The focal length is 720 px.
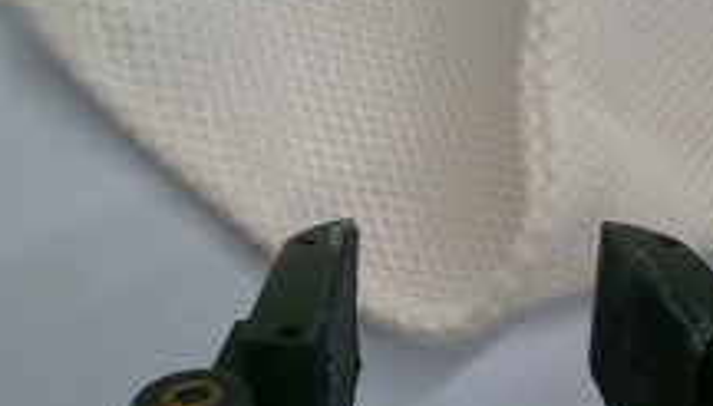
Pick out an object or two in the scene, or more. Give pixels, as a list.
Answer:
- white mesh cloth [434, 308]

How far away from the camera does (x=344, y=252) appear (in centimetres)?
9.8

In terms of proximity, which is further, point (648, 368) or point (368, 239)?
point (368, 239)

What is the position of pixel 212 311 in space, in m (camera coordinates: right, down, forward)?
(-0.031, 0.024, 0.156)

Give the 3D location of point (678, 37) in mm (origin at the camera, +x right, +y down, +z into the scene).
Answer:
(96, -49, 212)

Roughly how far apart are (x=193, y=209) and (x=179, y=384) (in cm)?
9.5

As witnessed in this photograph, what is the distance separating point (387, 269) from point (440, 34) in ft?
0.240

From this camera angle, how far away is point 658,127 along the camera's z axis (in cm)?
20.4

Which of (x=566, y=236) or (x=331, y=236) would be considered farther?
(x=566, y=236)

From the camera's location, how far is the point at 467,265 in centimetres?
17.7

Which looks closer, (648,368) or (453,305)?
(648,368)

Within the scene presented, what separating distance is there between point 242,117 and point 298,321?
108 mm

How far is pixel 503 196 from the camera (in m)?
0.187

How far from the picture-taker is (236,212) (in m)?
0.167

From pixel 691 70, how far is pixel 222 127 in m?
0.138

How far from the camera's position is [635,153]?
0.196m

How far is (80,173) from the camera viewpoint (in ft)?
0.534

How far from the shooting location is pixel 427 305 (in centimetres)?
16.9
